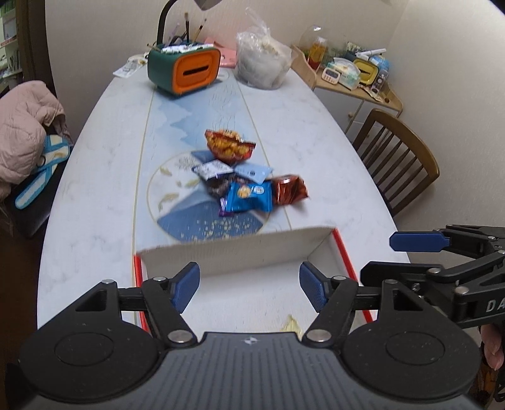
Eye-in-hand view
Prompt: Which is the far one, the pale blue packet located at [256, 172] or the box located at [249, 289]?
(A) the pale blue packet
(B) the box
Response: (A) the pale blue packet

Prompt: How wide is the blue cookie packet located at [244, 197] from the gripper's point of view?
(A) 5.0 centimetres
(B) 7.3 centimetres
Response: (A) 5.0 centimetres

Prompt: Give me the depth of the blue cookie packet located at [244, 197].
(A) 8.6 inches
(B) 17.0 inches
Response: (B) 17.0 inches

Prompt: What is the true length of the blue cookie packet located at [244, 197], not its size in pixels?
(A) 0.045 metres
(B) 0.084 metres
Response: (B) 0.084 metres

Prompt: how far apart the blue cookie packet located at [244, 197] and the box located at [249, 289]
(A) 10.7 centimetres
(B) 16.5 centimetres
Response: (B) 16.5 centimetres

